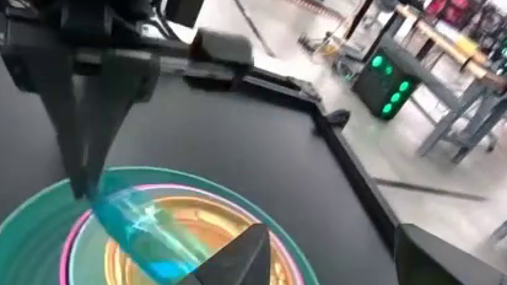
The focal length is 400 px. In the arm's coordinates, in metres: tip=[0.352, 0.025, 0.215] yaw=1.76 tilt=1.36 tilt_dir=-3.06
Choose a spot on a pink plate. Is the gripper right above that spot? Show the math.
Pink plate: at (65, 284)
Going straight down, the gripper lands: below the picture
Error right in the picture ~ -0.086 m
Error up in the picture ~ 0.088 m
Picture right, in the arm's axes = (cos(yaw), sin(yaw)) = (cos(1.76), sin(1.76)) = (-0.188, 0.982)
Picture up, in the arm's axes = (-sin(yaw), cos(yaw)) = (-0.982, -0.188)
Move = error right * picture right + error up * picture up = -0.086 * (-0.188, 0.982) + 0.088 * (-0.982, -0.188) = (-0.070, -0.101) m
New position = tip + move = (0.352, 0.025) + (-0.070, -0.101) = (0.282, -0.076) m
Length of the move = sqrt((-0.070)**2 + (-0.101)**2) = 0.123 m
Lined up (within 0.02 m)? 0.123 >= 0.02, so no
